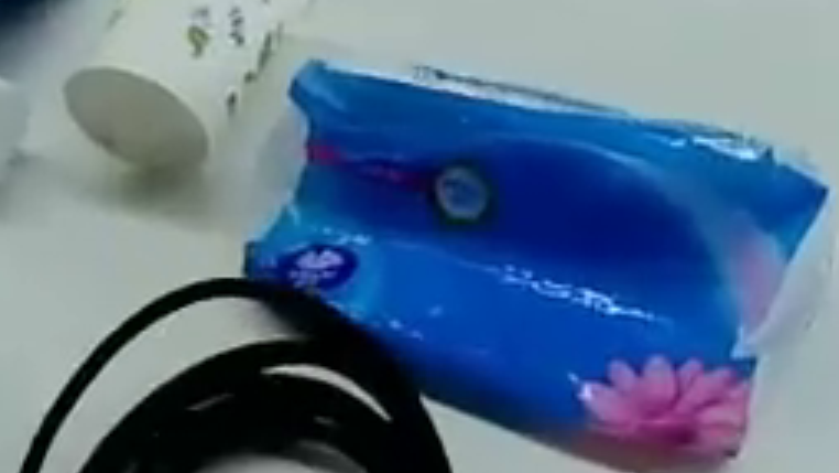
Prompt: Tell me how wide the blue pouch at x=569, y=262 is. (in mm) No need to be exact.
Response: Somewhere near 73 millimeters.

